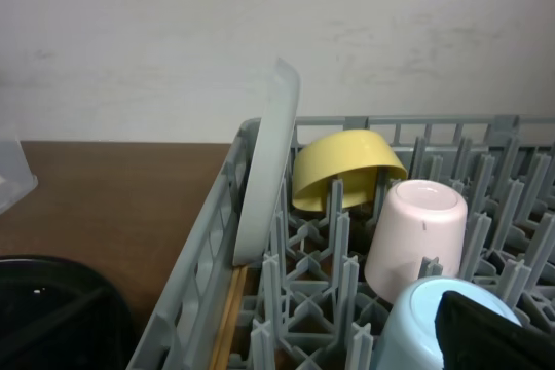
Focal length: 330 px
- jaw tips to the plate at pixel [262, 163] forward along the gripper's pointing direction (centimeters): 13.1
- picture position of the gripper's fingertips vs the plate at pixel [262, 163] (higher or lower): lower
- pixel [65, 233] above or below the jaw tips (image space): above
